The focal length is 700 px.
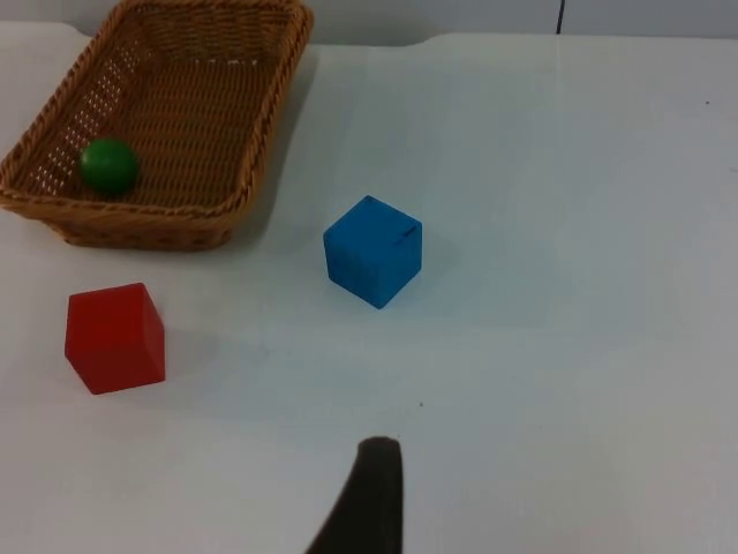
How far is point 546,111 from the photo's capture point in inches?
24.81

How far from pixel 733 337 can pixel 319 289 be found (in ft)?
0.92

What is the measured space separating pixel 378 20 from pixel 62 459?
520 mm

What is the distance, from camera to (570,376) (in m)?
0.45

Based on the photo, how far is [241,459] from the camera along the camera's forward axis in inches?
16.80

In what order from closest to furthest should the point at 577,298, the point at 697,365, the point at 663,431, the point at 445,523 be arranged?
the point at 445,523 < the point at 663,431 < the point at 697,365 < the point at 577,298

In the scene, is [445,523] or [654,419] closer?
[445,523]

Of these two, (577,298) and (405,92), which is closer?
(577,298)

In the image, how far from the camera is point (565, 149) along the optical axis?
1.953ft

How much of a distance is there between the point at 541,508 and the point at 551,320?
0.14m

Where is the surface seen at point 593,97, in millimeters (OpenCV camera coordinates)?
(203, -180, 639)

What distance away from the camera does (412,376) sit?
45.8cm

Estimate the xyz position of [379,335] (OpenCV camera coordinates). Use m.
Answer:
(0.008, 0.026, 0.481)

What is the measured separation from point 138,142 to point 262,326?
0.23 metres

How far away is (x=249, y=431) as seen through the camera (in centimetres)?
43.9

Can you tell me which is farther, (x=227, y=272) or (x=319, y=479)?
(x=227, y=272)

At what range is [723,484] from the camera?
0.40m

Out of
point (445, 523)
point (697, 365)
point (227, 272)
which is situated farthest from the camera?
point (227, 272)

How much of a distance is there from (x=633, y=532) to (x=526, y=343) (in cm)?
13.4

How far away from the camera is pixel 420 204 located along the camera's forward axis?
22.15 inches

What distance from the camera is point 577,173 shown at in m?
0.57

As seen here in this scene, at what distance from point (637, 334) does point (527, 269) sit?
0.287ft

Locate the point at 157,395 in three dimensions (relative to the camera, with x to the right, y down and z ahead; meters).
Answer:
(-0.137, 0.064, 0.460)
